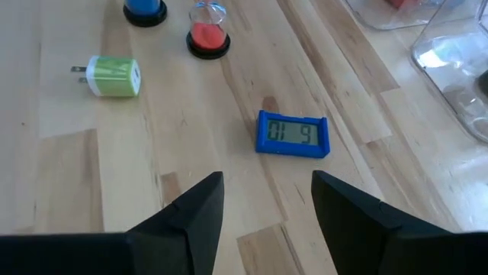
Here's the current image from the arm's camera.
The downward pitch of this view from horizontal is 63°.
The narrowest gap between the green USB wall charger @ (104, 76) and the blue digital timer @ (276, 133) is 10.7 centimetres.
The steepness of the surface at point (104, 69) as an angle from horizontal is 9°.
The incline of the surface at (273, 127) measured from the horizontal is 2°.
